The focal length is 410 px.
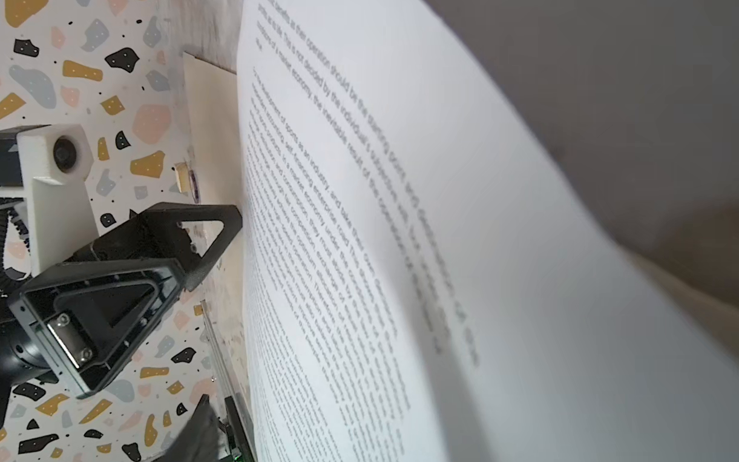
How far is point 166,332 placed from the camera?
2.348 ft

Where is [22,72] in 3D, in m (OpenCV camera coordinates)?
(-0.469, -0.200, 0.479)

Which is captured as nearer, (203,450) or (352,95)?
(203,450)

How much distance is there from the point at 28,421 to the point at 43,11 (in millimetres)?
615

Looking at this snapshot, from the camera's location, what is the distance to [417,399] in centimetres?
11.5

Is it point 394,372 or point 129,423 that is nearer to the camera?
point 394,372

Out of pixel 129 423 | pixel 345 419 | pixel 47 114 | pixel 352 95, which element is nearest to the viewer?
pixel 352 95

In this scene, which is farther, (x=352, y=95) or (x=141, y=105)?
(x=141, y=105)

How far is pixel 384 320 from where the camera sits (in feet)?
0.396

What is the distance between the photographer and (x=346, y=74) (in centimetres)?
10.6

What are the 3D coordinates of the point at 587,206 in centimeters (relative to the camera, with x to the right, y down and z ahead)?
(3.2, -0.4, 6.5)

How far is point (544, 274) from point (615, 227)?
0.014 metres

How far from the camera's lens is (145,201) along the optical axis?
619 millimetres

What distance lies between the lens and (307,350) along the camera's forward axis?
18.4 cm

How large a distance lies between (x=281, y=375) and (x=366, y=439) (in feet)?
0.317

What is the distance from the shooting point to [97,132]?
21.65 inches

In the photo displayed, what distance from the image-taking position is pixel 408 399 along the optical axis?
11.9cm

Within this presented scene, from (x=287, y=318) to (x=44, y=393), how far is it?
0.702m

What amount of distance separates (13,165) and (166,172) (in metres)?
0.432

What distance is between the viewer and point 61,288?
7.65 inches

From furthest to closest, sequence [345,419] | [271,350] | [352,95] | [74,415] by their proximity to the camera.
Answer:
[74,415], [271,350], [345,419], [352,95]

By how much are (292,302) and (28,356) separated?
8.11 inches

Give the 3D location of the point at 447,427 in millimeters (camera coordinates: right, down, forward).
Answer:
(18, 44, 107)
